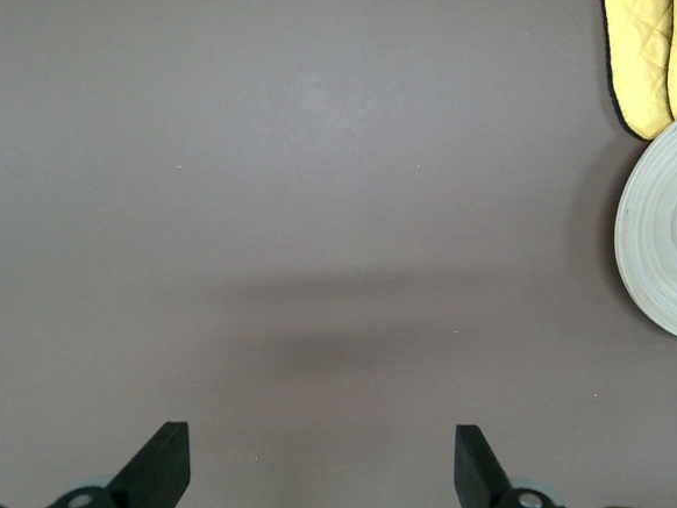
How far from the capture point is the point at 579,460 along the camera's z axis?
0.595 meters

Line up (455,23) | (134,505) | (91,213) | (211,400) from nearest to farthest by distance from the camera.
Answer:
(134,505)
(455,23)
(91,213)
(211,400)

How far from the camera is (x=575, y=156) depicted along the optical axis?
1.741 ft

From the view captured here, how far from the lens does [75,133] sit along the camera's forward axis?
0.531 metres

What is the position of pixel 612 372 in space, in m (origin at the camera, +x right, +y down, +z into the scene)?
(0.360, 0.156, 0.574)

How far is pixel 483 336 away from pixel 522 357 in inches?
2.40

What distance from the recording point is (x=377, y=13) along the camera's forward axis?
0.508 m

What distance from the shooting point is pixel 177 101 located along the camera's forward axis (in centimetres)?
52.4

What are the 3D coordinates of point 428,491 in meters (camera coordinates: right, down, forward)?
(0.123, 0.324, 0.602)

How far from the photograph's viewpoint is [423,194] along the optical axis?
0.539m

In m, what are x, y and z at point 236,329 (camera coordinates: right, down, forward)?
(-0.127, 0.095, 0.566)

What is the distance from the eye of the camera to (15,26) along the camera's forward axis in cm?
51.3

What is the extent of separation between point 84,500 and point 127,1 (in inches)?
21.85

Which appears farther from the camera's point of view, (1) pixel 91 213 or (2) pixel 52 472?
(2) pixel 52 472

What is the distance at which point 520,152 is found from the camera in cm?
53.1

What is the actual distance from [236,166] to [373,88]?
0.183 meters

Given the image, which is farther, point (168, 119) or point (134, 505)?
point (168, 119)

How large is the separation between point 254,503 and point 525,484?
0.371m

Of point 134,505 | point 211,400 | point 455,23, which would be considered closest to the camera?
point 134,505

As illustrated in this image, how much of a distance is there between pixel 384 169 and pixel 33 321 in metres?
0.473

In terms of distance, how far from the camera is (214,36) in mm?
514

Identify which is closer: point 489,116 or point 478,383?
point 489,116

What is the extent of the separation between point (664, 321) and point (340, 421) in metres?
0.428
